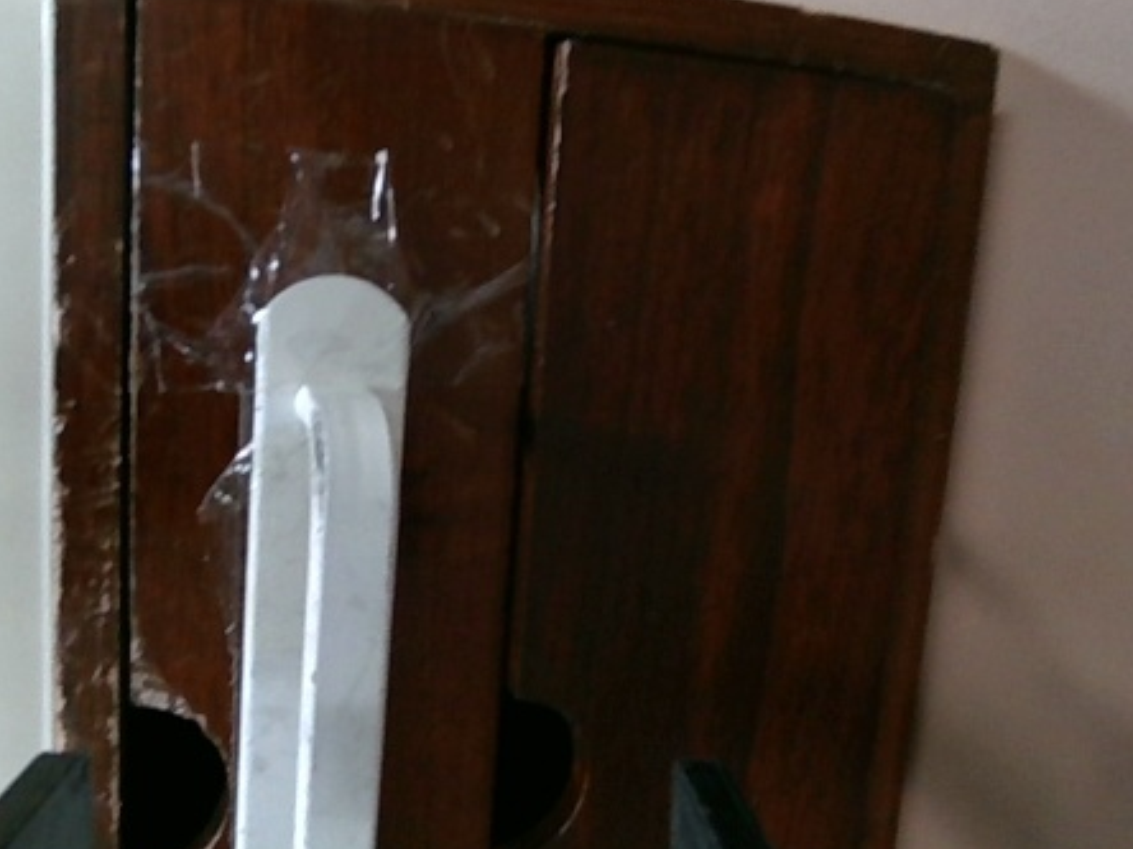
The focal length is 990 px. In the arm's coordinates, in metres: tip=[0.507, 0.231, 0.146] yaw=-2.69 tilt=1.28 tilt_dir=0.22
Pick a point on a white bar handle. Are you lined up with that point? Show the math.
White bar handle: at (317, 651)
Going straight down, the gripper lands at: (1102, 656)
Gap right in the image ≈ -0.010 m
Gap up in the image ≈ 0.011 m
Image right, in the arm's axes = (cos(yaw), sin(yaw)) = (cos(-2.69), sin(-2.69)) = (-0.900, -0.436)
Image up, in the arm's axes = (-sin(yaw), cos(yaw)) = (0.436, -0.900)
Move = gap right × image right + gap up × image up = -0.010 × (-0.900, -0.436) + 0.011 × (0.436, -0.900) = (0.014, -0.006) m
New position = tip + move = (0.507, 0.231) + (0.014, -0.006) = (0.521, 0.225) m
Distance to move = √(0.014² + (-0.006)²) = 0.015 m
Lined up (within 0.02 m)? 0.015 < 0.02, so yes
